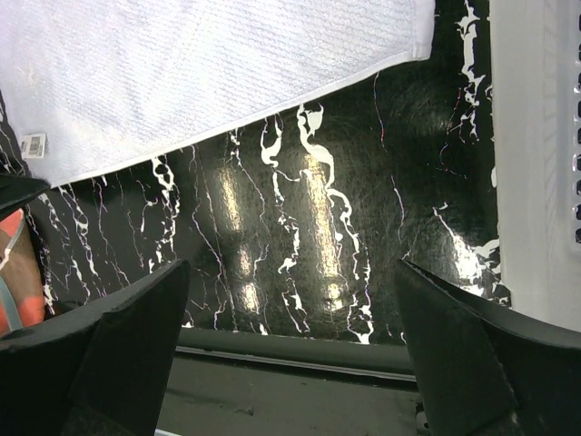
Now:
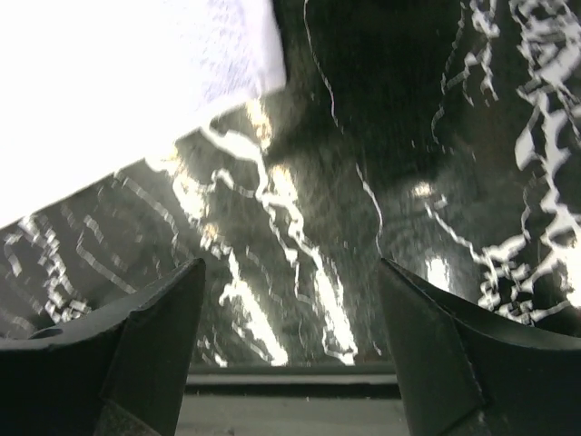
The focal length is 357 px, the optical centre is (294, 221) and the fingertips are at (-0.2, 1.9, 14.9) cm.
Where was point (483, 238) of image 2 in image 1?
[471, 239]
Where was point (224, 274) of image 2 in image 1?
[288, 246]
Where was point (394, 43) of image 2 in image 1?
[422, 104]
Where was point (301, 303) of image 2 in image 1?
[338, 279]
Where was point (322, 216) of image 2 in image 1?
[364, 209]
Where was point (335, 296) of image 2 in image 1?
[363, 276]
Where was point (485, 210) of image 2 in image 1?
[472, 216]
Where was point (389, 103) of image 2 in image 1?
[416, 138]
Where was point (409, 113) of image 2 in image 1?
[427, 145]
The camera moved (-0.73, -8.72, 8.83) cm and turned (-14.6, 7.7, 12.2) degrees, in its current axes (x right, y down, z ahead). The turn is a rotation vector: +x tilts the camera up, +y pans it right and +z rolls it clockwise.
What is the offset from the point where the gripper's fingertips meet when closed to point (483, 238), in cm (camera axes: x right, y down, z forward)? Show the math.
Match in image 1: (471, 239)
Lens distortion: small
Corrected for the turn = (471, 239) rotated by (14.6, -7.7, -12.2) degrees = (410, 117)
Shift in y = 117 - 238 = -121 px
Pixels from centre = 117 - 221 = -104 px
Depth = (focal length * move down - pixels from centre * move ahead) / shift = (357 * (-8.72) - (-104) * 8.83) / (-121) = (-3113.04 - (-918.32)) / (-121) = -2194.72 / (-121) = 18.1 cm
Right of the camera = (x - centre x) * depth / focal length = (483 - 294) * 18.1 / 357 = 9.6 cm
Down from the camera = (y - centre y) * depth / focal length = (238 - 221) * 18.1 / 357 = 0.9 cm
From the fingertips = (right, down, depth) - fingertips = (9.6, 0.9, 18.1) - (-0.2, 1.9, 14.9) = (9.8, -1.0, 3.2) cm
Between the fingers? no
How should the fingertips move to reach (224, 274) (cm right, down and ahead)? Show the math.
Match in image 1: (288, 246)
Lens distortion: small
Corrected for the turn = (288, 246) rotated by (14.6, -7.7, -12.2) degrees = (235, 161)
Shift in y = 161 - 274 = -113 px
Pixels from centre = 161 - 221 = -60 px
Depth = (focal length * move down - pixels from centre * move ahead) / shift = (357 * (-8.72) - (-60) * 8.83) / (-113) = (-3113.04 - (-529.8)) / (-113) = -2583.24 / (-113) = 22.9 cm
Right of the camera = (x - centre x) * depth / focal length = (224 - 294) * 22.9 / 357 = -4.5 cm
Down from the camera = (y - centre y) * depth / focal length = (274 - 221) * 22.9 / 357 = 3.4 cm
From the fingertips = (right, down, depth) - fingertips = (-4.5, 3.4, 22.9) - (-0.2, 1.9, 14.9) = (-4.3, 1.5, 8.0) cm
Between the fingers? no
